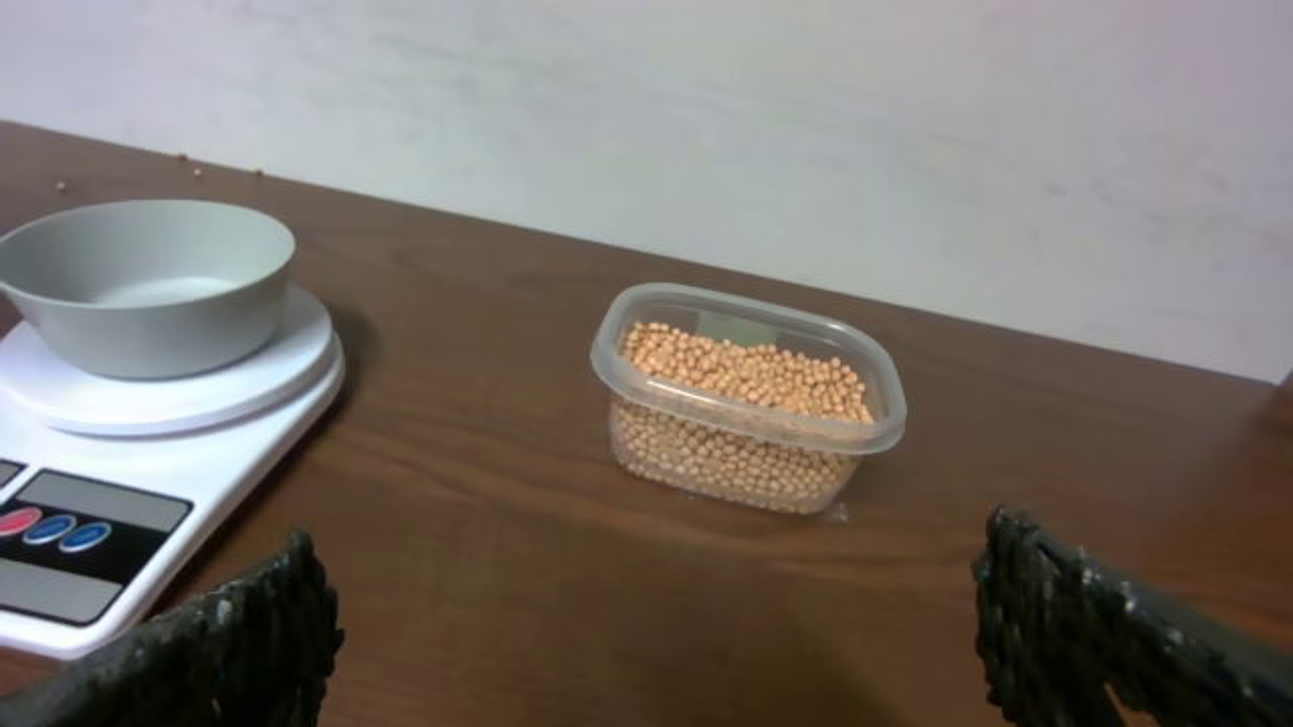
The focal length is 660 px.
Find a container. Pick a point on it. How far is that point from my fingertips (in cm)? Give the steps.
Where the fingertips would meet: pixel (639, 600), depth ~ 9.5 cm
Container: pixel (738, 451), depth ~ 31.6 cm
Ahead = object depth - fingertip depth = 31.6 - 9.5 = 22.1 cm
Right of the fingertips ~ 4.7 cm
Down from the fingertips ~ 0.9 cm
Straight-line distance = sqrt(ahead**2 + right**2 + down**2) = sqrt(22.1**2 + 4.7**2 + 0.9**2) = 22.6 cm
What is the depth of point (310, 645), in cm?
9.1
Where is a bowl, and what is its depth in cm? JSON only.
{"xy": [142, 281], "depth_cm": 35.1}
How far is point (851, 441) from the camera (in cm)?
29.6
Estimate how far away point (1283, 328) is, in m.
0.591
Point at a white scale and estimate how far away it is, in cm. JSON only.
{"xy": [136, 457], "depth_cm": 27.7}
